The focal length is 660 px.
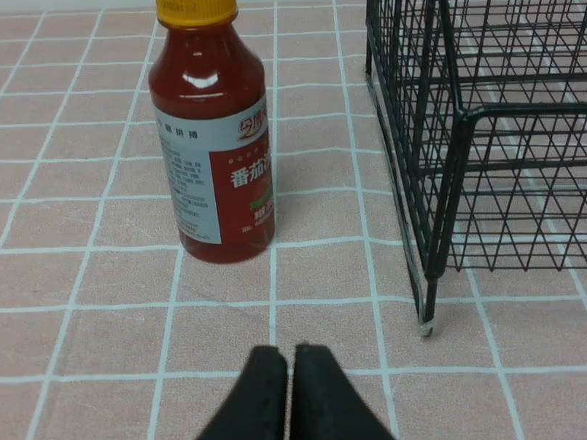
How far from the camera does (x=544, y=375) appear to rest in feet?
0.915

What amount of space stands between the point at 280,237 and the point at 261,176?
0.047 meters

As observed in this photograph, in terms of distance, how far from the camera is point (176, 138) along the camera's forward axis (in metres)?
0.284

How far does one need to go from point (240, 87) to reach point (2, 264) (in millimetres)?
160

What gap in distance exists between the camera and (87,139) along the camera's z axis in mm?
415

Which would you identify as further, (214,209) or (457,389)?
(214,209)

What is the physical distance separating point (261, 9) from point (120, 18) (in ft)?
0.383

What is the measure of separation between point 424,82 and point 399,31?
0.280 ft

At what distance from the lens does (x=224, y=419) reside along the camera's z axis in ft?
0.287

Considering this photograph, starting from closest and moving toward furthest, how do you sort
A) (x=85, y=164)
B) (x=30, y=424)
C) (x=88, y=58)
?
1. (x=30, y=424)
2. (x=85, y=164)
3. (x=88, y=58)

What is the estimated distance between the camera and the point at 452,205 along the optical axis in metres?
0.247

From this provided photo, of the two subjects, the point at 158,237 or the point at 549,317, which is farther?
the point at 158,237

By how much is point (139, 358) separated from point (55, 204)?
0.125 m

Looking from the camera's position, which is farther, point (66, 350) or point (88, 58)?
point (88, 58)

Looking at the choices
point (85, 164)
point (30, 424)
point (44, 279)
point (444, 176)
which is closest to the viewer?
point (444, 176)

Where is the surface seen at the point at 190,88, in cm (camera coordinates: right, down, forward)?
(-4.2, -5.4, 26.7)

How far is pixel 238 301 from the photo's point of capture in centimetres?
31.2

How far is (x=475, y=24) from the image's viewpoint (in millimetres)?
524

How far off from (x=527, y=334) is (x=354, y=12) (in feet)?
1.110

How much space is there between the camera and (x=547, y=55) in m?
0.474

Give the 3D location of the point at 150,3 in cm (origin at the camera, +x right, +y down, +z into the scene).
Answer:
(-12.1, -18.4, 55.9)

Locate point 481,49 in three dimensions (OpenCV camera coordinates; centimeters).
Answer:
(12.8, -11.6, 45.6)

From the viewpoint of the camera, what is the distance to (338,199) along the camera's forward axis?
36.6 centimetres
